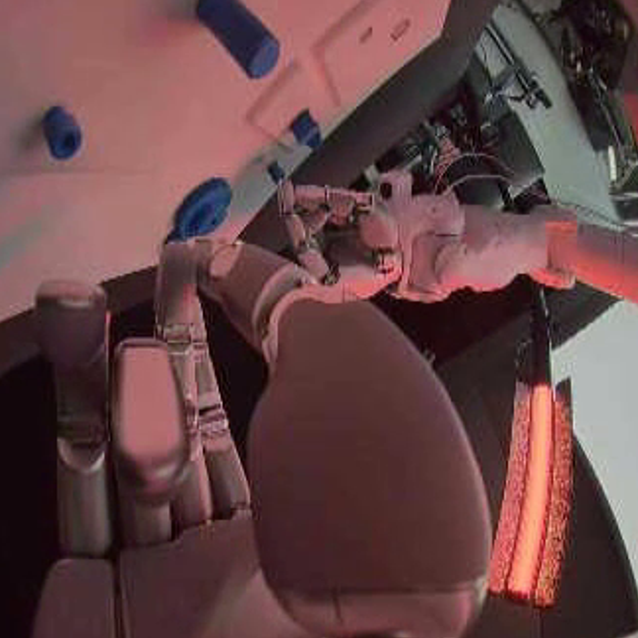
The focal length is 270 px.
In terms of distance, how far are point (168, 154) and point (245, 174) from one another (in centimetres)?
11.7

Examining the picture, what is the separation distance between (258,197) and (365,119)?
0.621 ft

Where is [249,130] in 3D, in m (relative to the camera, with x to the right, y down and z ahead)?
(-0.050, -0.125, 0.195)

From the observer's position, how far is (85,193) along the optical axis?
0.10m

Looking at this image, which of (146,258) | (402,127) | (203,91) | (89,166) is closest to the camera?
(89,166)

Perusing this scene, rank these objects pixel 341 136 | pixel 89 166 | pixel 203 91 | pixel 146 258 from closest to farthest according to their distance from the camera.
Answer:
pixel 89 166, pixel 203 91, pixel 146 258, pixel 341 136

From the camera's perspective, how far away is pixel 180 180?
0.576 feet

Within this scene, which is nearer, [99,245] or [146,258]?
[99,245]

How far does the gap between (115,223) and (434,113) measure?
74.3cm

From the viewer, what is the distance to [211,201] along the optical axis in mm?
217

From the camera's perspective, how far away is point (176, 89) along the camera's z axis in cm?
10.5

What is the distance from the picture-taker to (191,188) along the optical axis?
0.644 feet

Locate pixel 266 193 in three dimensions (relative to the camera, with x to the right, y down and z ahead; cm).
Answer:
(-6.6, -13.8, 34.8)

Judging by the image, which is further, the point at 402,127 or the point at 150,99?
the point at 402,127

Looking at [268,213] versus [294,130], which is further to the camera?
[268,213]

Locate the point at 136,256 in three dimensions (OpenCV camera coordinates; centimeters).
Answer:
(-16.3, -5.1, 20.4)

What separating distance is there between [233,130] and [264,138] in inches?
1.95

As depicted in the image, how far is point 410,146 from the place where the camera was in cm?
141.5

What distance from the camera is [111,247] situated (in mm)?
160

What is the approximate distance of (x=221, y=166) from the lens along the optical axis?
208 millimetres

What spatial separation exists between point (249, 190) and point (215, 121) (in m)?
0.14

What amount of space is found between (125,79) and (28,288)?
0.426ft

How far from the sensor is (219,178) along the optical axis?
0.713 feet
